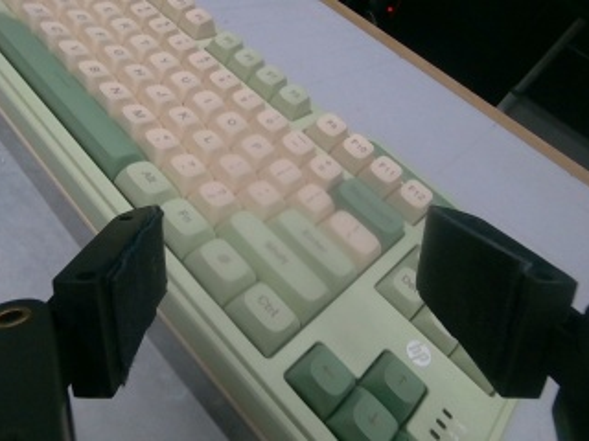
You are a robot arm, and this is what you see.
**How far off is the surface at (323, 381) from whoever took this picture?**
It's roughly 0.129 meters from the lens.

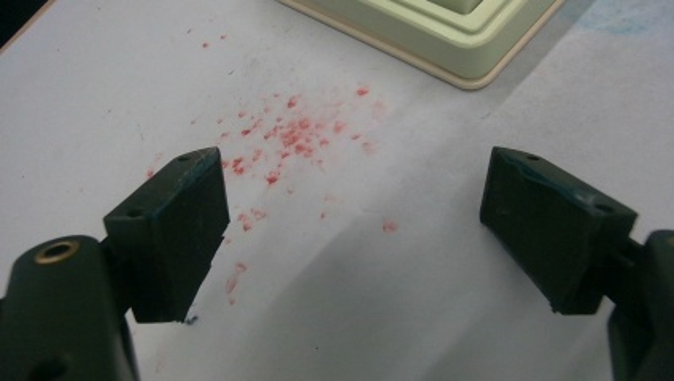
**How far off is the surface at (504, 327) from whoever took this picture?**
It's roughly 0.090 meters from the lens.

